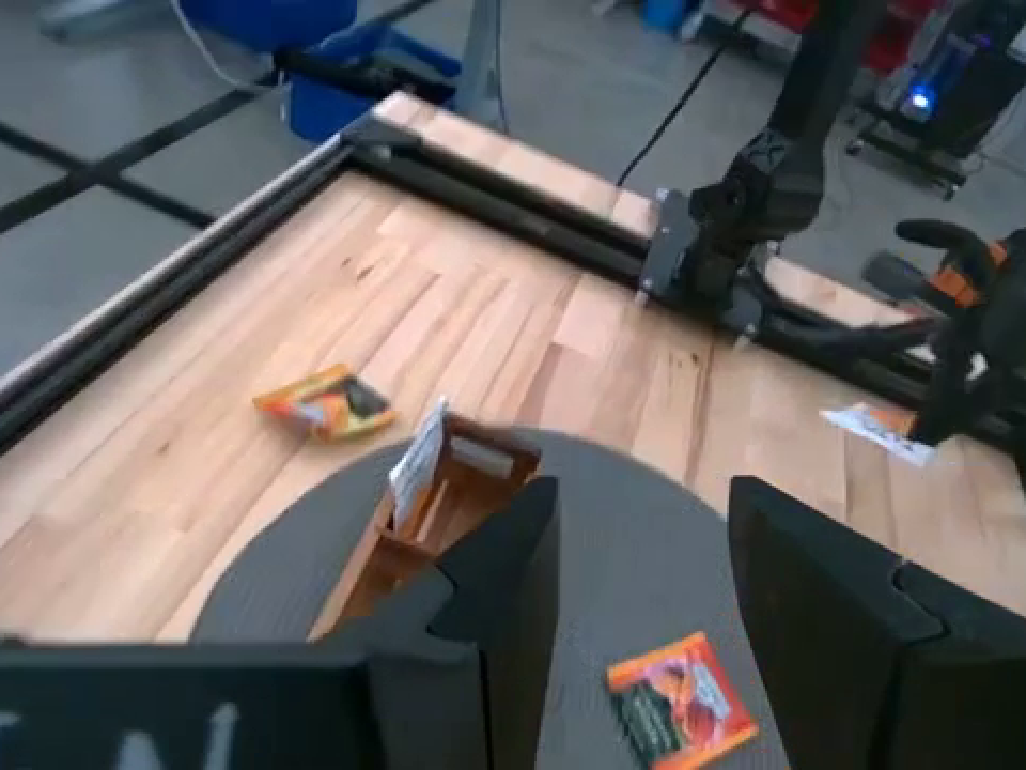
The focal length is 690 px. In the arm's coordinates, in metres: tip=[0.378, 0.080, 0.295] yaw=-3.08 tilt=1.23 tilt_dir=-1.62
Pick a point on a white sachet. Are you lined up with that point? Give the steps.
White sachet: at (413, 454)
Going straight down, the gripper lands: below the picture
Gap right in the picture ≈ -0.044 m
Gap up in the picture ≈ 0.187 m
Picture right, in the arm's axes = (cos(yaw), sin(yaw)) = (cos(-3.08), sin(-3.08)) = (-0.998, -0.062)
Picture up, in the arm's axes = (-sin(yaw), cos(yaw)) = (0.062, -0.998)
Move = gap right * picture right + gap up * picture up = -0.044 * (-0.998, -0.062) + 0.187 * (0.062, -0.998) = (0.056, -0.184) m
New position = tip + move = (0.378, 0.080) + (0.056, -0.184) = (0.434, -0.104) m
Length of the move = sqrt(0.056^2 + (-0.184)^2) = 0.192 m
Lined up (within 0.02 m)? 0.192 >= 0.02, so no
